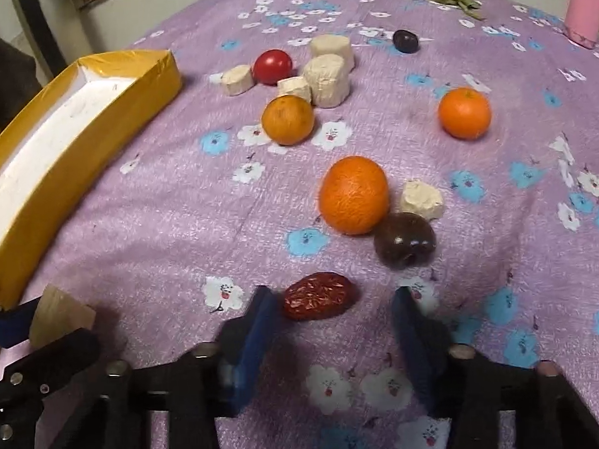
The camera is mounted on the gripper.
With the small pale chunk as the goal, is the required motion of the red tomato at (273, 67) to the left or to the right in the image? right
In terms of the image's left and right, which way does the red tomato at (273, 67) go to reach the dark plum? right
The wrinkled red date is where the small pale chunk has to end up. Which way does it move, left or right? left
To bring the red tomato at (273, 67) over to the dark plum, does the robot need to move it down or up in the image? down
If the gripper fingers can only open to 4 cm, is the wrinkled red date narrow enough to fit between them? yes
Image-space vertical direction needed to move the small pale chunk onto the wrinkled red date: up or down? down
